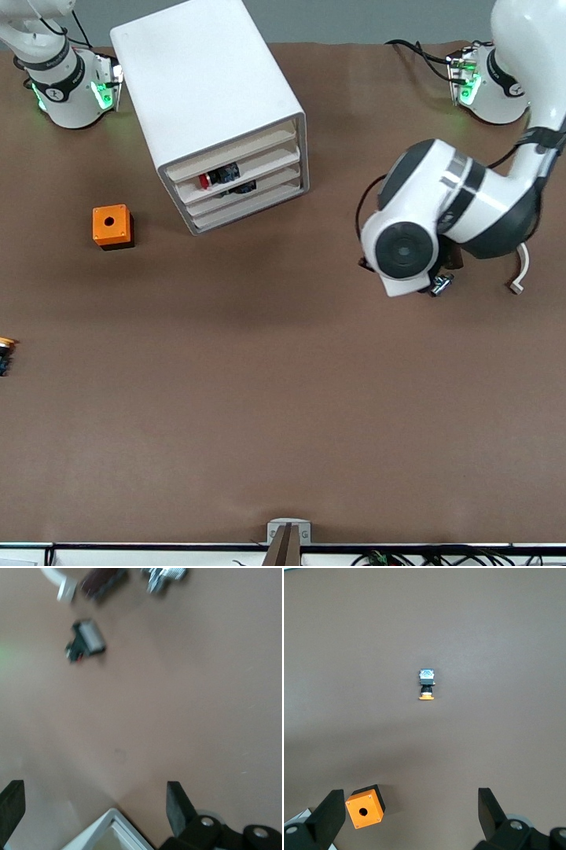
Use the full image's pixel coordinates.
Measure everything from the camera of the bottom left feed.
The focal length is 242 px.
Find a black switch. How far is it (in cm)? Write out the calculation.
Pixel: (84, 641)
Endpoints: (76, 621), (88, 656)
Size in the image = sqrt((88 - 76)^2 + (656 - 621)^2) = 37 px
Actual size ≈ 5.1 cm
Depth = focal length * actual size / size in the image = 242 * 5.1 / 37 = 33.4 cm
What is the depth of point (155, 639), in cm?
30.8
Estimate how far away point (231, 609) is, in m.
0.256
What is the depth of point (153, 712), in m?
0.339
